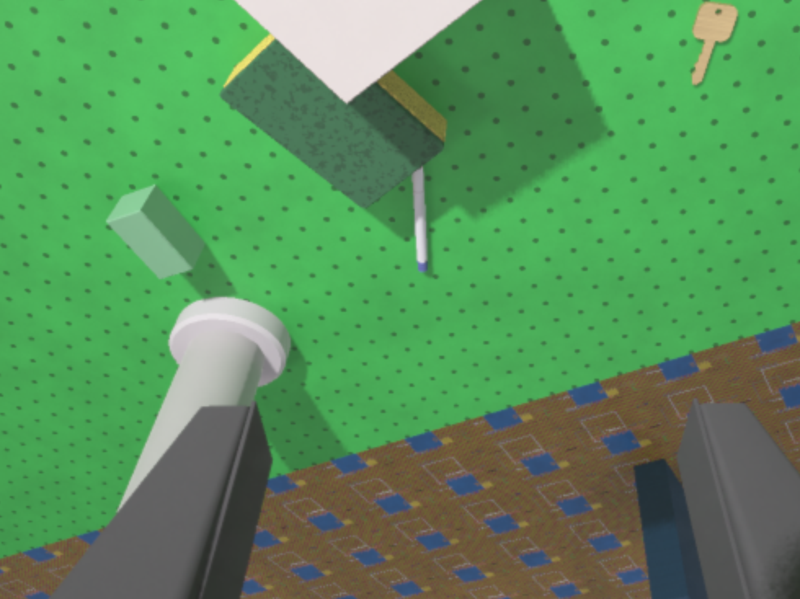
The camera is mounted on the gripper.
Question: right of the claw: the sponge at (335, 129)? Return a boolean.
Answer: False

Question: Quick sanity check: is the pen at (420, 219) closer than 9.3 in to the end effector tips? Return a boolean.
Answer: False

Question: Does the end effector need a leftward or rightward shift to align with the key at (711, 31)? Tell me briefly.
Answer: Right, judging by the image.

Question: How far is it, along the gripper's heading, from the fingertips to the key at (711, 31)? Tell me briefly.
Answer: 13.1 in.

